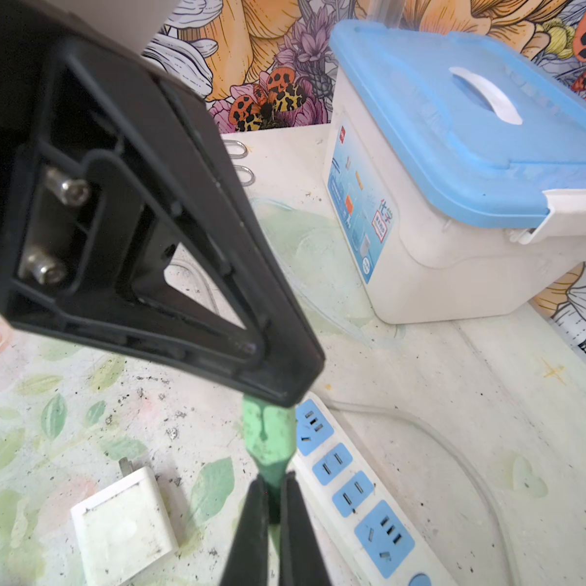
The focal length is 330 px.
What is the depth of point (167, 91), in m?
0.089
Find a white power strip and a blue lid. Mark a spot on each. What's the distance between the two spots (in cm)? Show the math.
White power strip: pixel (389, 556), depth ≈ 23.4 cm
Blue lid: pixel (484, 163), depth ≈ 25.7 cm
Gap across the image ≈ 28.3 cm
Depth gap = 25.7 − 23.4 = 2.3 cm
Distance = √(gap across the image² + depth gap²) = √(28.3² + 2.3²) = 28.4 cm
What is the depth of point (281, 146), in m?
0.569
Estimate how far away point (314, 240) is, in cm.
44.7
